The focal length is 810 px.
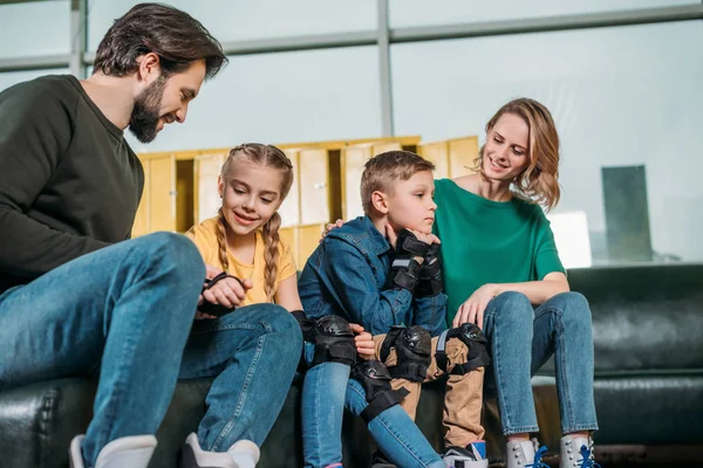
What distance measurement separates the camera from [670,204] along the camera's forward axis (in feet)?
16.2

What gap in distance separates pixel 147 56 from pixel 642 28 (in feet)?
14.3

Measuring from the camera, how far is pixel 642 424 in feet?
7.98

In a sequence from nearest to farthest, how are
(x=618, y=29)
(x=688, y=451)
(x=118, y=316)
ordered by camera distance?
(x=118, y=316) → (x=688, y=451) → (x=618, y=29)

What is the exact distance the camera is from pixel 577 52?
5.17 m

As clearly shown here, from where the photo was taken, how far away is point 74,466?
1.09 meters

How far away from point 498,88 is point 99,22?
2722 mm

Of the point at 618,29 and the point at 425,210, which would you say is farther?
the point at 618,29

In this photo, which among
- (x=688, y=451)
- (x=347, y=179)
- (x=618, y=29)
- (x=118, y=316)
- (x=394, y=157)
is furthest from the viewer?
(x=618, y=29)

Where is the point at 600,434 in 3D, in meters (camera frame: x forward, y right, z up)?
(2.44, 0.74, -0.60)

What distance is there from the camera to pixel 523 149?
2.16 m

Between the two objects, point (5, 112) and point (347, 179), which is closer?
point (5, 112)

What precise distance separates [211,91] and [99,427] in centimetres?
437

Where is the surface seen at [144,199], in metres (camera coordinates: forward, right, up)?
(4.27, -1.08, 0.18)

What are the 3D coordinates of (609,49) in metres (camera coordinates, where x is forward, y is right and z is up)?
(5.14, 1.63, 1.16)

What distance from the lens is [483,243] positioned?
7.04 ft

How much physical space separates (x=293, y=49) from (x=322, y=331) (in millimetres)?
3932

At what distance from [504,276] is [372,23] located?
3.50 m

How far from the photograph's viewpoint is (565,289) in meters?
2.07

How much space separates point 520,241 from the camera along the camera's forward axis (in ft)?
7.11

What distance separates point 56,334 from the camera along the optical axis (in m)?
1.15

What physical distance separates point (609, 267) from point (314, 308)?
4.28 ft

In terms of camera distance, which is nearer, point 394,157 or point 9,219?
point 9,219
